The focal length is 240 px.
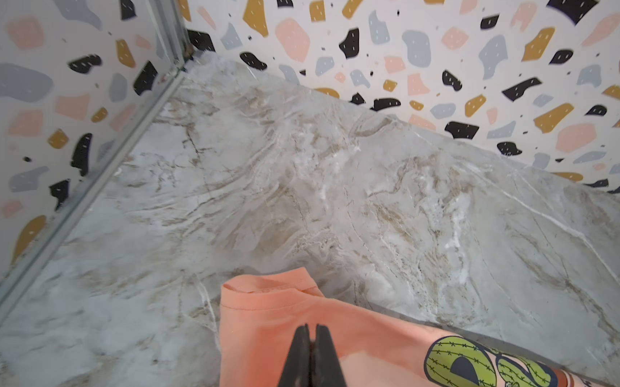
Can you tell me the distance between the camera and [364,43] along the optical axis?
37.7 cm

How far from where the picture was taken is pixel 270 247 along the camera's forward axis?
0.298 metres

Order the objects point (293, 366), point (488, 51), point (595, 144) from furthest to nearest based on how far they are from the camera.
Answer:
point (595, 144) → point (488, 51) → point (293, 366)

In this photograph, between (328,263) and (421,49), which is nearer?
(328,263)

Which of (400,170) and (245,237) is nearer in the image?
(245,237)

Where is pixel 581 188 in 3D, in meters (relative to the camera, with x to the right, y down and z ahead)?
(0.500, -0.009, 0.437)

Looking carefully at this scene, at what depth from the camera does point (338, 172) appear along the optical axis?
1.194 ft

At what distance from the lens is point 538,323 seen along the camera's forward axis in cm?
30.7

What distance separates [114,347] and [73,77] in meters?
0.296

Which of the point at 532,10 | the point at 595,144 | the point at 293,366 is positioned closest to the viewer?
the point at 293,366

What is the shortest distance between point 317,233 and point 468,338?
0.220 metres

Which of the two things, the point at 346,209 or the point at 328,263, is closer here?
the point at 328,263

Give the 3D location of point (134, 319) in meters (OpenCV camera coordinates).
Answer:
(-0.177, 0.120, 0.245)

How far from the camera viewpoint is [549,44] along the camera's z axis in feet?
1.052

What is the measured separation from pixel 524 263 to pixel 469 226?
0.295 ft

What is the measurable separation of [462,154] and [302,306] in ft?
1.208

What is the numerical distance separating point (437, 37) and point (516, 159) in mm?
290

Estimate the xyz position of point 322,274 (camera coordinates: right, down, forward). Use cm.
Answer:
(1.5, 9.3, 29.3)

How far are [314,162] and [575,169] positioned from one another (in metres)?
0.502

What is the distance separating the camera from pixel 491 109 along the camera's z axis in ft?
1.335

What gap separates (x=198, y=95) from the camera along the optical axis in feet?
1.274

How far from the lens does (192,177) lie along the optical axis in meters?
0.324

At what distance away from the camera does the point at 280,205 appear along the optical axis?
32.6 centimetres
